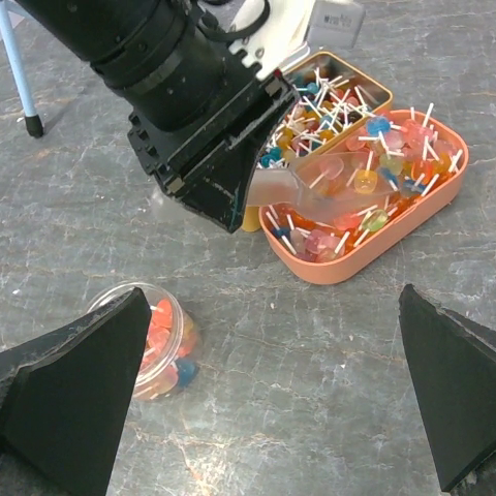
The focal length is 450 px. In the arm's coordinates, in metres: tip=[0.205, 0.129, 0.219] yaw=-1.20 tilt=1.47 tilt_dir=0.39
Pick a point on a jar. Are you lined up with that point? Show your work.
Jar: pixel (167, 369)
Where the gripper would land if it went straight down: (332, 430)
Gap right in the image ≈ -0.116 m
Gap up in the image ≈ 0.040 m
Image right, in the arm's axes = (cos(yaw), sin(yaw)) = (cos(-1.20), sin(-1.20)) = (0.362, -0.932)
Image up, in the arm's axes = (-sin(yaw), cos(yaw)) = (0.932, 0.362)
Move = gap right × image right + gap up × image up = -0.116 × (0.362, -0.932) + 0.040 × (0.932, 0.362) = (-0.005, 0.123) m
Goal = tip + move = (0.205, 0.129) + (-0.005, 0.123) = (0.200, 0.252) m
Length of the move = √((-0.005)² + 0.123²) = 0.123 m
Lined up (within 0.02 m)? 0.123 ≥ 0.02, so no
